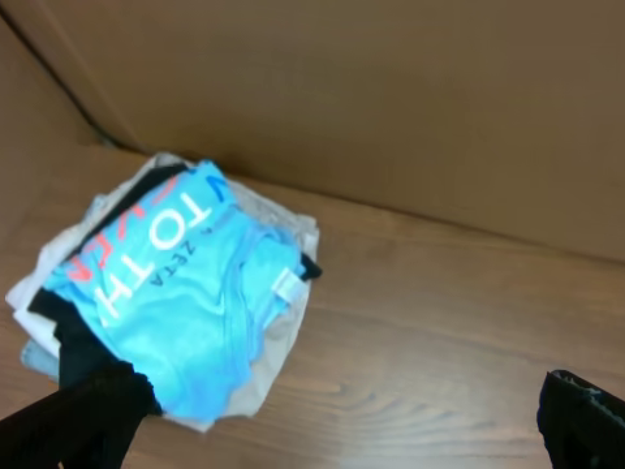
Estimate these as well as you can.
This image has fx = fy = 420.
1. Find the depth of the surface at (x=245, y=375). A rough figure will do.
43 cm
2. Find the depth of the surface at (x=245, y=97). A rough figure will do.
47 cm
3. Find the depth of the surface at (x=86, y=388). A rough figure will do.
8 cm
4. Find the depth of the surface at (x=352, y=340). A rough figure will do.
53 cm
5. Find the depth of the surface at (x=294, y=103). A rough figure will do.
45 cm
